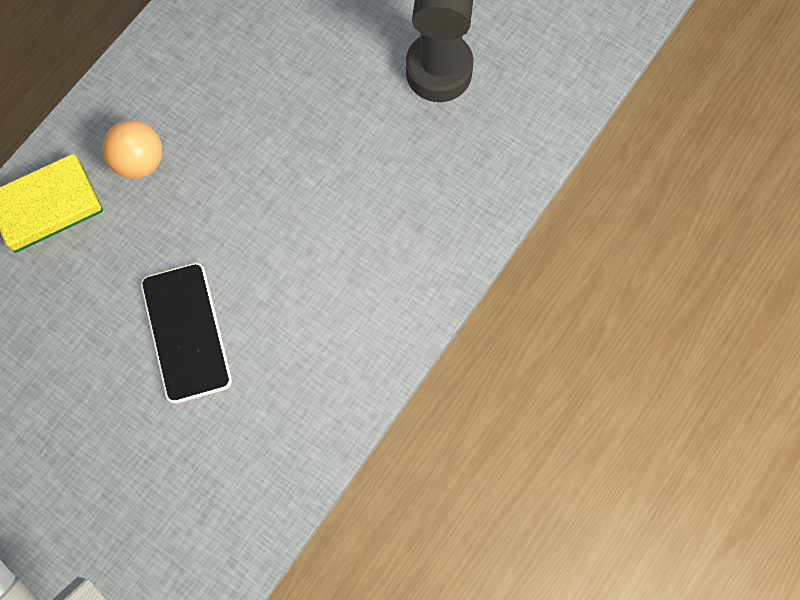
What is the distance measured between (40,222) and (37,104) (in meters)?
1.13

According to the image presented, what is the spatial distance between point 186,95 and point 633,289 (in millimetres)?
1124

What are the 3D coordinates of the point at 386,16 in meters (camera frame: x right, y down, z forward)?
(-0.017, -0.352, 1.188)

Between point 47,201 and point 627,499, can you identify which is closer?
point 47,201

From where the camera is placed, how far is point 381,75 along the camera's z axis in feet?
3.82

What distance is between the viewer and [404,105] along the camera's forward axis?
1.15 meters

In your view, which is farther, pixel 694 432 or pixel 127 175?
pixel 694 432

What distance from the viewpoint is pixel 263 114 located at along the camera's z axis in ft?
3.77

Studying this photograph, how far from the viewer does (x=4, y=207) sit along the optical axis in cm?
109.0

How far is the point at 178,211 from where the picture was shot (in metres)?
1.12

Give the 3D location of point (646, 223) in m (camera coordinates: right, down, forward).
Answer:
(0.519, -0.161, 2.014)

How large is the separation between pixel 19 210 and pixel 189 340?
24.9 centimetres

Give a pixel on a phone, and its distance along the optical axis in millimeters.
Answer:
[185, 333], 1066 millimeters

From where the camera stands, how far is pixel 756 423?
1.89m

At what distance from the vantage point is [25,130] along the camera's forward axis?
2.08 m

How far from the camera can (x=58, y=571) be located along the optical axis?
1002 millimetres

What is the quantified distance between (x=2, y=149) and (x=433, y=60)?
1.32 m
